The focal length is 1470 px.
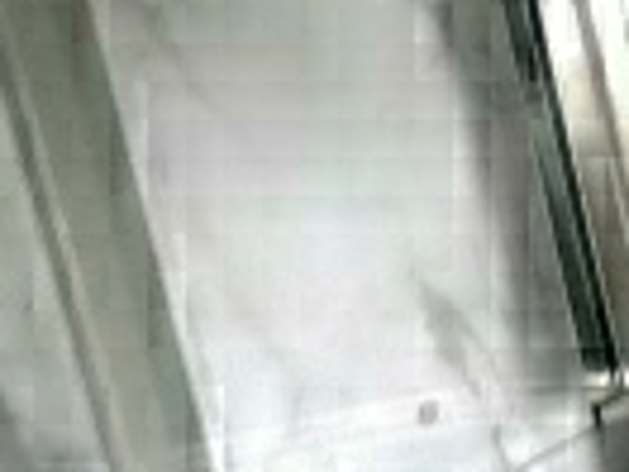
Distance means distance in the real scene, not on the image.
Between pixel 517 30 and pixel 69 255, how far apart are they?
156 millimetres

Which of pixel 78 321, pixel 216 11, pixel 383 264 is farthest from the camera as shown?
pixel 383 264

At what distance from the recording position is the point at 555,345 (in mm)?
411

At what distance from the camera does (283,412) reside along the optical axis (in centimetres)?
36.2

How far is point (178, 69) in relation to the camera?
346 mm

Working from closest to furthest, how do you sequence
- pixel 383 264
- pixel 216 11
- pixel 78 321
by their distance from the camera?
1. pixel 78 321
2. pixel 216 11
3. pixel 383 264

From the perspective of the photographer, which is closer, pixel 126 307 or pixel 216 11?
pixel 126 307

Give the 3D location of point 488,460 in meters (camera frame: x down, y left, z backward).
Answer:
(0.061, -0.047, -0.397)

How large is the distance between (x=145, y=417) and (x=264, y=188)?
117 mm

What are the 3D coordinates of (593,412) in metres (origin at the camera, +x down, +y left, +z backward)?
(0.045, -0.072, -0.378)

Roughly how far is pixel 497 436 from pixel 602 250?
0.062 meters

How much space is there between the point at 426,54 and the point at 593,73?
4.7 centimetres

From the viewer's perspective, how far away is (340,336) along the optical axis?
1.217 feet

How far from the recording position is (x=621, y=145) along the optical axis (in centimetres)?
36.6

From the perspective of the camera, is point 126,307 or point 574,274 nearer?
point 126,307

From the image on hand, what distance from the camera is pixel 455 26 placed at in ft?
1.285

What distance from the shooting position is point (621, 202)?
36.9cm

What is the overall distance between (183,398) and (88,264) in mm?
32

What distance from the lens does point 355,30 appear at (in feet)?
1.225

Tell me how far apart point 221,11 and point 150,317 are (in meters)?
0.119

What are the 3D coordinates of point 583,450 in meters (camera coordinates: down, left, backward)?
(0.059, -0.074, -0.405)

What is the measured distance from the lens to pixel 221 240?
1.158 ft
